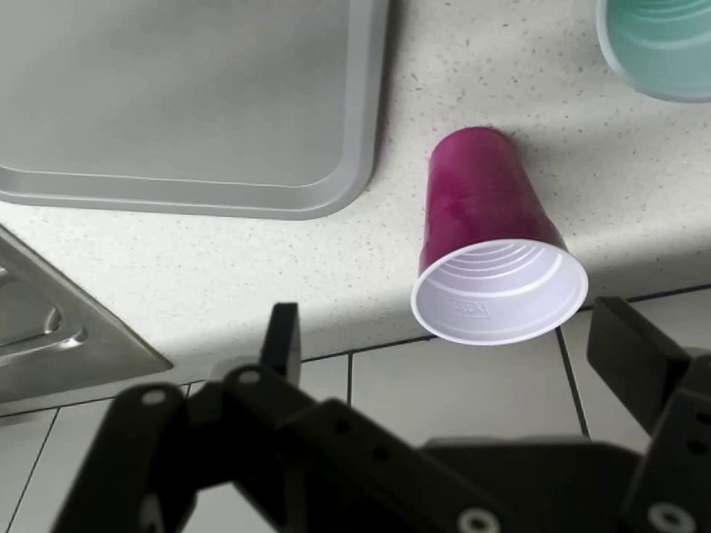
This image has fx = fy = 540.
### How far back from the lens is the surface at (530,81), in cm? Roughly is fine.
33 cm.

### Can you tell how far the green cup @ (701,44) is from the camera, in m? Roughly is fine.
0.21 m.

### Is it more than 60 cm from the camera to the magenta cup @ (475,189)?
No.

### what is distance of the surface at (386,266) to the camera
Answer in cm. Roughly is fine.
46 cm.

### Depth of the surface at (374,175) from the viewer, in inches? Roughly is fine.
15 in.

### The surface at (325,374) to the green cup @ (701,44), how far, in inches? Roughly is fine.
17 in.

